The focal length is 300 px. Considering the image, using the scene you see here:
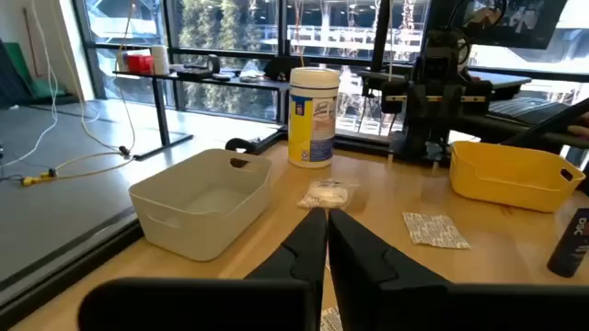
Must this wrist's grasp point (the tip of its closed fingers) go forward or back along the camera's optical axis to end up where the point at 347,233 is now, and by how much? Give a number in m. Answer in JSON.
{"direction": "back", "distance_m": 0.027}

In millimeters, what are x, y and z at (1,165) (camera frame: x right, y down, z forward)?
(-2461, -28, 2456)

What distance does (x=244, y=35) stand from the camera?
3403mm

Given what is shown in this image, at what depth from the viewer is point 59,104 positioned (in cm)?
417.7

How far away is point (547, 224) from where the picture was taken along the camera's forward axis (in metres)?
0.508

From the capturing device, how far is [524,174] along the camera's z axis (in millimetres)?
626

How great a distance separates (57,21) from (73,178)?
9.332 ft

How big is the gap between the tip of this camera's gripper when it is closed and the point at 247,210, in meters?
0.346

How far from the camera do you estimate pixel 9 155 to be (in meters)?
2.618

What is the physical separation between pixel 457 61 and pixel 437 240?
0.334 m

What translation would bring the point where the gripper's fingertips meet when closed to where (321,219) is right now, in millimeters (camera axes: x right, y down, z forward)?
(-2, -3, -16)

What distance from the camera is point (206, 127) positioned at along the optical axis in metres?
3.569

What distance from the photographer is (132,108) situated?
413.1cm

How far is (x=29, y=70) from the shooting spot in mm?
4057

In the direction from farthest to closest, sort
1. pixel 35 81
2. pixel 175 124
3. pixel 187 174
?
pixel 35 81 > pixel 175 124 > pixel 187 174

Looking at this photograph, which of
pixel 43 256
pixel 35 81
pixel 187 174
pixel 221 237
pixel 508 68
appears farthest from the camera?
pixel 35 81

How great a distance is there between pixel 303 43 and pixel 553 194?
3142 mm

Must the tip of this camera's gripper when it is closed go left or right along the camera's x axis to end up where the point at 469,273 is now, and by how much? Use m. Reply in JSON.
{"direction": "right", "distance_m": 0.220}

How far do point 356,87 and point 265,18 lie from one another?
49.88 inches

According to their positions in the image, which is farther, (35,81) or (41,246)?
(35,81)

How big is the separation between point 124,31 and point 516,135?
4.524 m

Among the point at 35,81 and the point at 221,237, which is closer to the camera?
the point at 221,237

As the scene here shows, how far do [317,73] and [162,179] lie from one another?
36.7 cm

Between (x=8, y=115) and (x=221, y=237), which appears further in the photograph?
(x=8, y=115)

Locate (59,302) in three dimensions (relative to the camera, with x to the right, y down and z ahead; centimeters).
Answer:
(-26.3, 14.8, 32.6)

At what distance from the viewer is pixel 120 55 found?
2.372m

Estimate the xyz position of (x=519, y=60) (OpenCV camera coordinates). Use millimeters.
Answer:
(2051, -1000, 2719)
